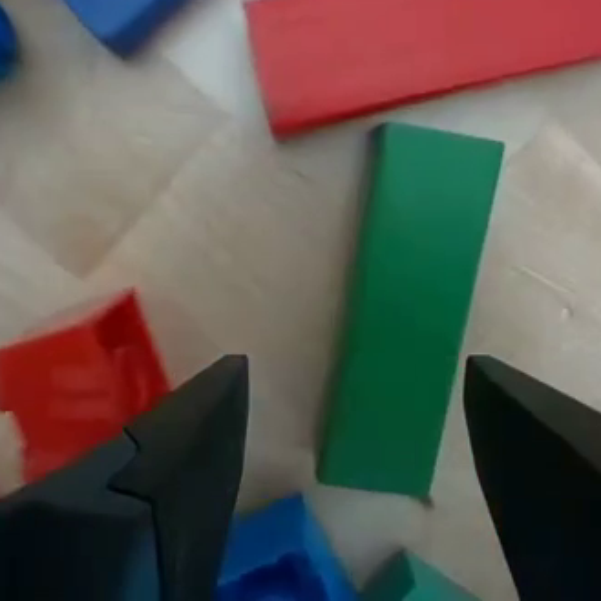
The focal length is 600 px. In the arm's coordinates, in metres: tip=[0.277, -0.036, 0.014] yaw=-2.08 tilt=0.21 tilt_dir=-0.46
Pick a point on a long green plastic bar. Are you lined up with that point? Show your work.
Long green plastic bar: at (410, 309)
Going straight down, the gripper lands at: (353, 356)
Gap right in the picture ≈ 0.011 m
Gap up in the picture ≈ 0.011 m
Picture right, in the arm's axes = (cos(yaw), sin(yaw)) = (cos(-2.08), sin(-2.08)) = (-0.487, -0.873)
Picture up, in the arm's axes = (-sin(yaw), cos(yaw)) = (0.873, -0.487)
Move = gap right * picture right + gap up * picture up = 0.011 * (-0.487, -0.873) + 0.011 * (0.873, -0.487) = (0.004, -0.015) m
Goal = tip + move = (0.277, -0.036) + (0.004, -0.015) = (0.281, -0.051) m
Length of the move = sqrt(0.004^2 + (-0.015)^2) = 0.016 m
Lined up (within 0.02 m)? 0.016 < 0.02, so yes
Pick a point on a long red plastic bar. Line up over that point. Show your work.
Long red plastic bar: at (448, 33)
Going straight down, the gripper lands at: (353, 356)
Gap right in the picture ≈ 0.016 m
Gap up in the picture ≈ 0.062 m
Picture right, in the arm's axes = (cos(yaw), sin(yaw)) = (cos(-2.08), sin(-2.08)) = (-0.487, -0.873)
Picture up, in the arm's axes = (-sin(yaw), cos(yaw)) = (0.873, -0.487)
Move = gap right * picture right + gap up * picture up = 0.016 * (-0.487, -0.873) + 0.062 * (0.873, -0.487) = (0.046, -0.044) m
Goal = tip + move = (0.277, -0.036) + (0.046, -0.044) = (0.323, -0.080) m
Length of the move = sqrt(0.046^2 + (-0.044)^2) = 0.064 m
Lined up to begin with (within 0.02 m)? 0.064 >= 0.02, so no
